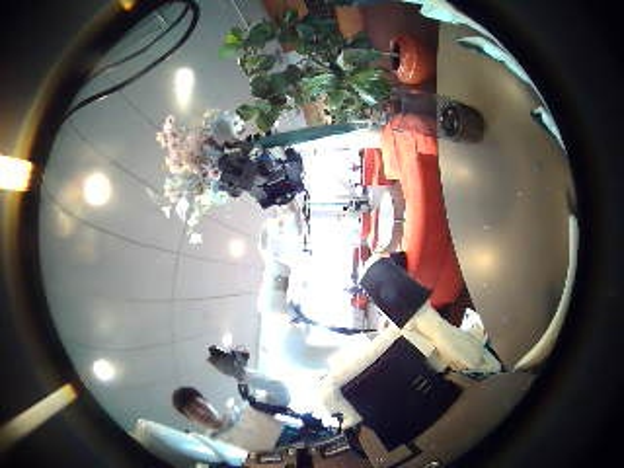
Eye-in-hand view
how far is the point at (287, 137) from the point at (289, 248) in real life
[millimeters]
336 millimeters
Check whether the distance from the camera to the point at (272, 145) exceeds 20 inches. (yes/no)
No
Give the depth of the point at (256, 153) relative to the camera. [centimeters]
26.0 centimeters
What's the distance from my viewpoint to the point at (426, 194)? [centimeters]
75.3 centimeters
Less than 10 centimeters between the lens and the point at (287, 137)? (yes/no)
No
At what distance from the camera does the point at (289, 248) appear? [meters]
0.491 meters
